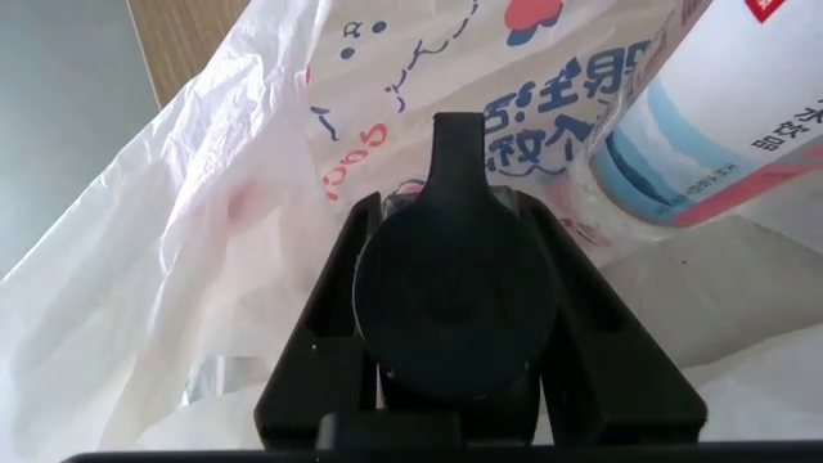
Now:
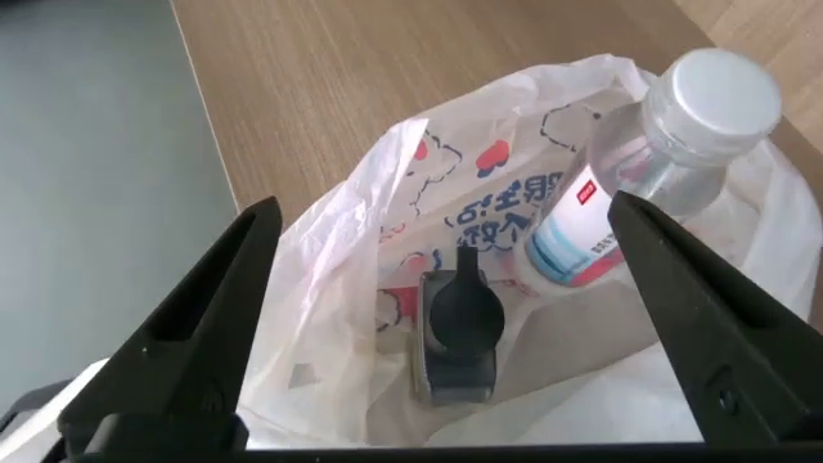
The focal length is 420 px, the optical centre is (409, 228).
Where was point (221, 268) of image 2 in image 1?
on the gripper
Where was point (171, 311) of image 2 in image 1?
on the gripper
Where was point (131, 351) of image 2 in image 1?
on the gripper
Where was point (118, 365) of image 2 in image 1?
on the gripper
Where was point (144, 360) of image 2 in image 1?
on the gripper
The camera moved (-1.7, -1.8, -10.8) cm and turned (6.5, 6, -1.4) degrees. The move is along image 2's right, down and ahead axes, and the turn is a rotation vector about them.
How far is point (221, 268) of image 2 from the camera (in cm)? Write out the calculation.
Same point in image 1: it moves with the camera, so can't triangulate
Depth by eye ≈ 9.5 cm
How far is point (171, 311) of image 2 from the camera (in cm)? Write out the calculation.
Same point in image 1: it moves with the camera, so can't triangulate
Depth by eye ≈ 8.2 cm
